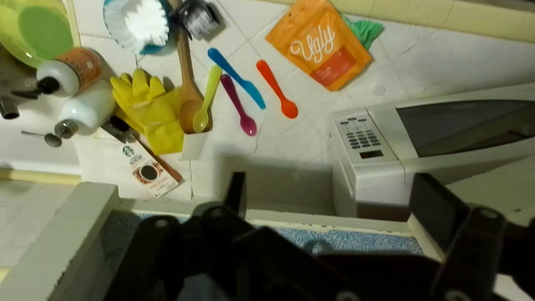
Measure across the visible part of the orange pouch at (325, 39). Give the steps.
Physical size ≈ 12.6 cm
Opposite edges: (300, 69), (343, 19)
Size in pixels = √((343 − 300)² + (69 − 19)²) = 66 px
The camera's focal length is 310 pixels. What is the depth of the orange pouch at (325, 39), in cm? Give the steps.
Depth = focal length × physical size ÷ size in pixels = 310 × 12.6 ÷ 66 = 59.2 cm
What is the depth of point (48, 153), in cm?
79.2
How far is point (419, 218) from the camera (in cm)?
15.0
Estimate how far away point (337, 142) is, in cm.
65.7
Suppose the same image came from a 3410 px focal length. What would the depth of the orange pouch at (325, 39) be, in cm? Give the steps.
Depth = focal length × physical size ÷ size in pixels = 3410 × 12.6 ÷ 66 = 651.0 cm
